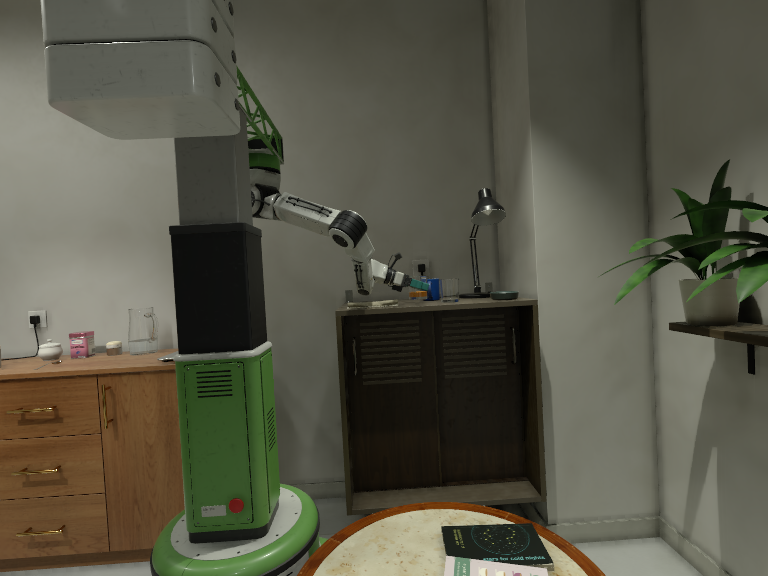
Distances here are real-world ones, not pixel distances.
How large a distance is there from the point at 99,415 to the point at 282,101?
5.241ft

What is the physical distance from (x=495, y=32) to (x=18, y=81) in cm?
230.1

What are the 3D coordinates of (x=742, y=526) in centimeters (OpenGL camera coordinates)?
(110.8, -73.7, -124.0)

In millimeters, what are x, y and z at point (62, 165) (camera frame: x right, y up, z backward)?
(-1564, 596, -1951)

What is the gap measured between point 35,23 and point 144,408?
1932 mm

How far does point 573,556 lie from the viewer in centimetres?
87.6

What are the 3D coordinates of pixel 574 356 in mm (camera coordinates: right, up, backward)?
(752, -271, -1583)

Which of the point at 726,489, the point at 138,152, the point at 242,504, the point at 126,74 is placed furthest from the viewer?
the point at 138,152

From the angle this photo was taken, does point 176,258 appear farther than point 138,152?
No

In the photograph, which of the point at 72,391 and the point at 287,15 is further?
the point at 287,15

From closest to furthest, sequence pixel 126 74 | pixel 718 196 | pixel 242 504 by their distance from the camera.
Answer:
pixel 126 74 → pixel 242 504 → pixel 718 196

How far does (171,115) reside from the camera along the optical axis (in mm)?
694

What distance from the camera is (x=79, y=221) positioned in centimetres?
195.9

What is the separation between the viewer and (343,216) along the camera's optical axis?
3.975ft

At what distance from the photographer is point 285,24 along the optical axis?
1.968m

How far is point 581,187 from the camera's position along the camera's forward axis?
1.569 meters

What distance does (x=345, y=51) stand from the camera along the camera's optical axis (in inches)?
77.94

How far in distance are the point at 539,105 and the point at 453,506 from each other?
144.5cm

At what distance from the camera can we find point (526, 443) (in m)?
1.627

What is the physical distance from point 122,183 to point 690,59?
239.9cm

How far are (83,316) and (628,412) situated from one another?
2.503 meters

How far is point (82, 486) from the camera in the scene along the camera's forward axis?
5.154 feet

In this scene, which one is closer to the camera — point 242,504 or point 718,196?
point 242,504
